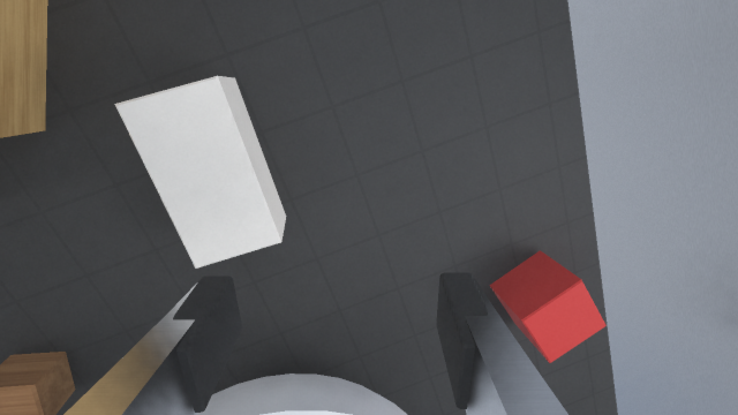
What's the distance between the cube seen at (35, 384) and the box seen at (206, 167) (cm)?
about 13.4 centimetres
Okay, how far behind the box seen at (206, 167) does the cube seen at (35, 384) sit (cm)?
about 2.8 centimetres
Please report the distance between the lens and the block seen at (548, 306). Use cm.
about 18.0 centimetres
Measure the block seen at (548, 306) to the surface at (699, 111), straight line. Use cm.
about 115.0 centimetres
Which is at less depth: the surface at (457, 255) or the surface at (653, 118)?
the surface at (457, 255)
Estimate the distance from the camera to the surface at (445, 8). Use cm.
about 16.4 centimetres
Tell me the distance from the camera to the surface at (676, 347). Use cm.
about 123.0 centimetres
